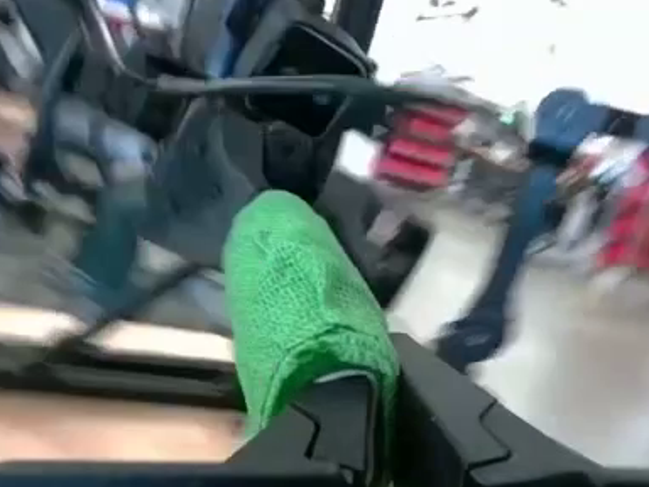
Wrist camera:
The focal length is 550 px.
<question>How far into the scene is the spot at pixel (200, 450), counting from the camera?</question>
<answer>520 mm</answer>
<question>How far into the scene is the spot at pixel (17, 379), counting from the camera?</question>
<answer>523 mm</answer>
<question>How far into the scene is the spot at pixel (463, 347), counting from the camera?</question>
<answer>648 mm</answer>
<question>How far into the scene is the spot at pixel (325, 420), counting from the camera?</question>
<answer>68 mm</answer>
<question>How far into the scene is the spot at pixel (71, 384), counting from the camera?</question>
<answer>538 mm</answer>
